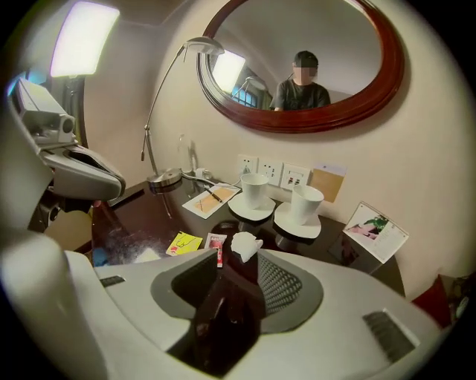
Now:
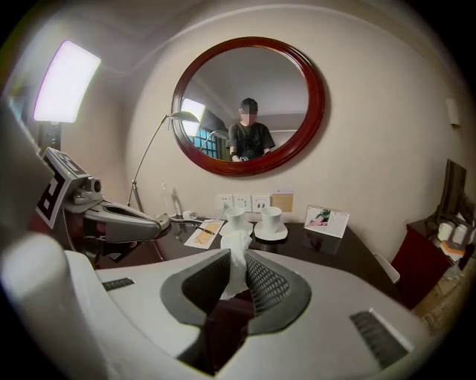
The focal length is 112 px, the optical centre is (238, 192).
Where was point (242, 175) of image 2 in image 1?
[277, 131]
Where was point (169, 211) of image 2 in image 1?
[184, 166]
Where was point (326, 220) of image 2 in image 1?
[376, 231]
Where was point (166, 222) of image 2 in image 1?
[175, 176]
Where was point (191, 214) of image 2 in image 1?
[205, 173]
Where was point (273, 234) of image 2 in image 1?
[299, 227]
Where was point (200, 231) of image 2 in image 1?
[207, 194]
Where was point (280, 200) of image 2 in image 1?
[322, 180]
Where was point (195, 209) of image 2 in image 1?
[211, 168]
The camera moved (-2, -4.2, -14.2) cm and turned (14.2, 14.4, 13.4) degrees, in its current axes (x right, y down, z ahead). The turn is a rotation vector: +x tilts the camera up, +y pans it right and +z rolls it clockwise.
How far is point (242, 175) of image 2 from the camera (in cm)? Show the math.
Same point in image 1: (277, 131)
Lens distortion: too large to triangulate
Depth ≈ 51.0 cm
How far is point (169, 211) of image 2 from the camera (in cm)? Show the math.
Same point in image 1: (184, 166)
Lens distortion: too large to triangulate
Depth ≈ 65.7 cm
